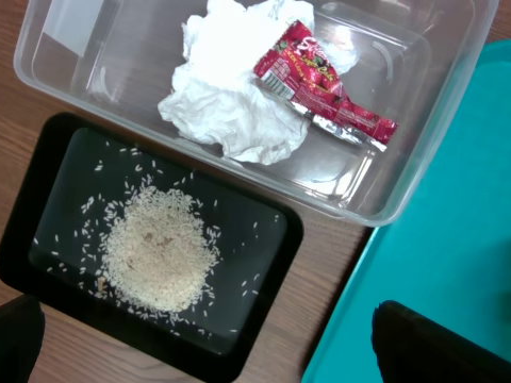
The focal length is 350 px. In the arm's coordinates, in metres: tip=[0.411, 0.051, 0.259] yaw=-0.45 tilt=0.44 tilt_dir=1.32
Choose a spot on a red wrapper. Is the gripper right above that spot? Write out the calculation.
Red wrapper: pixel (295, 70)
Where the gripper would land: (233, 219)
Error right in the image ≈ 0.056 m
Error up in the image ≈ 0.140 m
Image right, in the arm's axes = (cos(yaw), sin(yaw)) = (cos(-0.45), sin(-0.45)) = (0.900, -0.435)
Image up, in the arm's axes = (-sin(yaw), cos(yaw)) = (0.435, 0.900)
Move = error right × image right + error up × image up = 0.056 × (0.900, -0.435) + 0.140 × (0.435, 0.900) = (0.111, 0.102) m
Goal = tip + move = (0.411, 0.051) + (0.111, 0.102) = (0.522, 0.153) m
Distance to move = √(0.111² + 0.102²) = 0.151 m
Lined up (within 0.02 m)? 0.151 ≥ 0.02, so no
